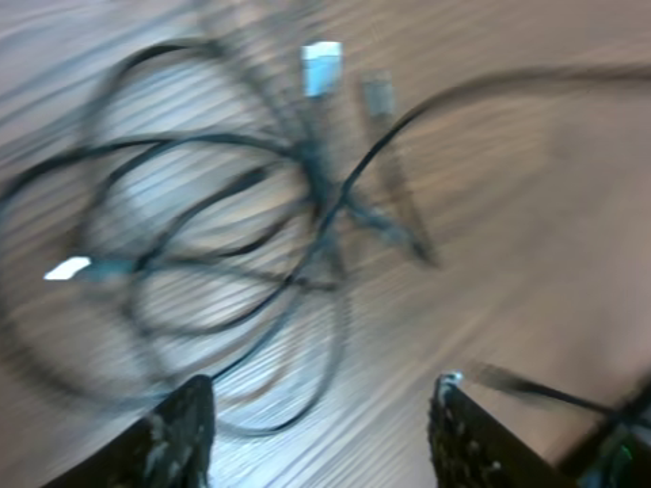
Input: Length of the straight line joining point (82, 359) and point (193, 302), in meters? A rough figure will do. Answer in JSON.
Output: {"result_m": 0.06}
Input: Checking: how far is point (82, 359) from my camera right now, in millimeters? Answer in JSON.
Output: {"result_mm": 238}
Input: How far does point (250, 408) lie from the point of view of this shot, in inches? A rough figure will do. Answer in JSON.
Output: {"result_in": 11}
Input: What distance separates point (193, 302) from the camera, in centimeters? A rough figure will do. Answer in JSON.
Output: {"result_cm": 26}
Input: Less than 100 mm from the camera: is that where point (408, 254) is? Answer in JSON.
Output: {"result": false}
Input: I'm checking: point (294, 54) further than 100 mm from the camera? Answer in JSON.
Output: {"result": true}
